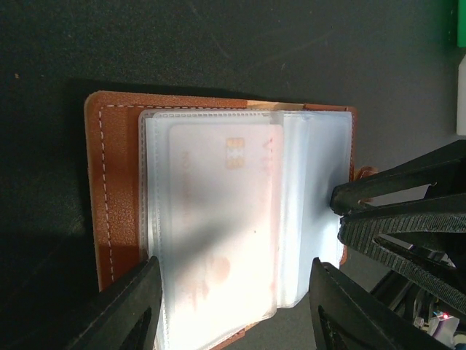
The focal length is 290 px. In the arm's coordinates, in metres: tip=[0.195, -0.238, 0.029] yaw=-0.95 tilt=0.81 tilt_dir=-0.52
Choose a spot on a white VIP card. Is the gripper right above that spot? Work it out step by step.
White VIP card: at (219, 257)
Going straight down, the gripper lands at: (209, 262)
Gap right in the picture ≈ 0.006 m
Gap up in the picture ≈ 0.001 m
Picture right, in the arm's axes = (cos(yaw), sin(yaw)) = (cos(-0.95), sin(-0.95)) = (0.582, -0.813)
Picture up, in the arm's axes = (-sin(yaw), cos(yaw)) = (0.813, 0.582)
Move = gap right · picture right + gap up · picture up = 0.006 · (0.582, -0.813) + 0.001 · (0.813, 0.582) = (0.004, -0.004) m
Target = tip + move = (0.195, -0.238) + (0.004, -0.004) = (0.199, -0.242) m
Distance to move = √(0.004² + (-0.004)²) = 0.006 m
Lined up (within 0.02 m)? 0.006 < 0.02, so yes
